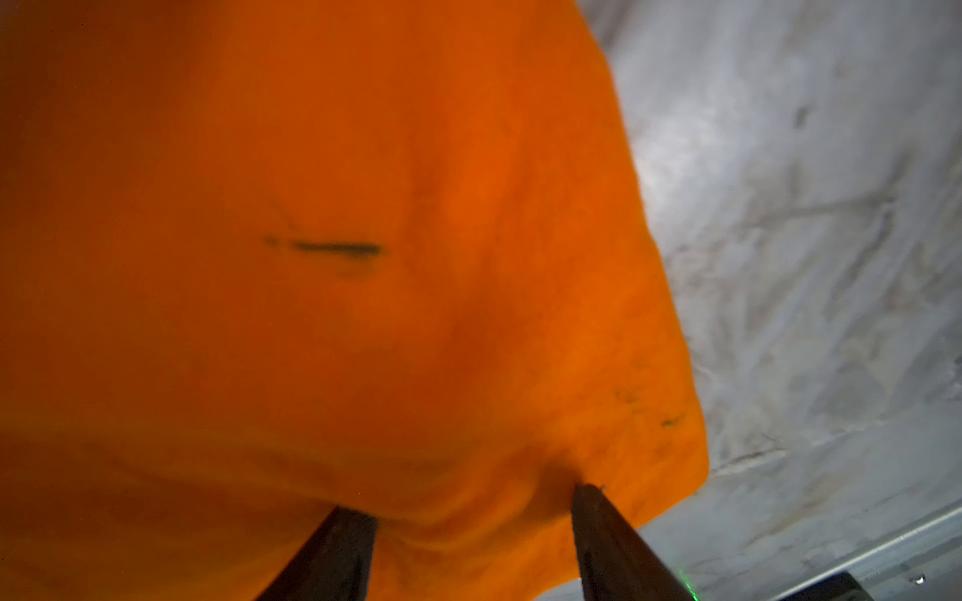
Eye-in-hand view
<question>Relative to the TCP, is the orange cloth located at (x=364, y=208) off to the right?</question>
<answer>no</answer>
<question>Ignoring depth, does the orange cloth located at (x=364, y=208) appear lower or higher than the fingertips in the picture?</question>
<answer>higher</answer>
